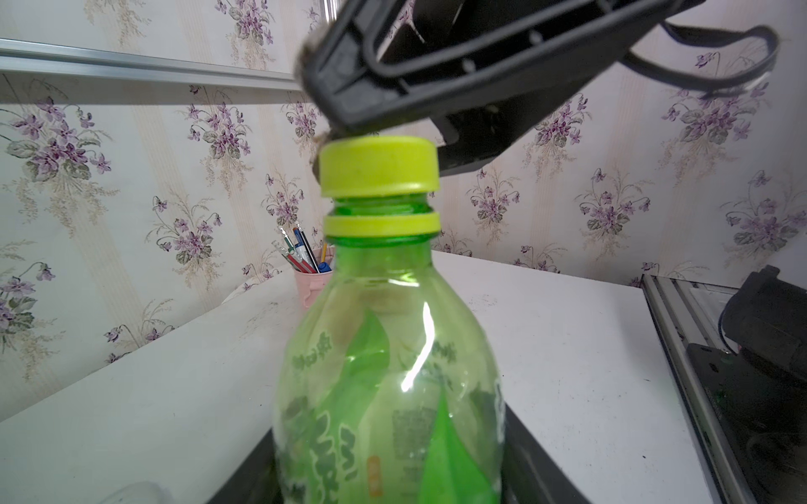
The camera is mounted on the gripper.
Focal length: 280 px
(1) Suppose the pink pen cup at x=312, y=282 and the yellow-green cap at x=376, y=156 were shifted, keeping their distances from the camera, so it looked straight through both. Which would be in front, the yellow-green cap at x=376, y=156 or the pink pen cup at x=312, y=282?
Solution: the yellow-green cap
(2) Would the lens need a shorter focus distance for the pink pen cup at x=312, y=282 than for the yellow-green cap at x=376, y=156?
Solution: no
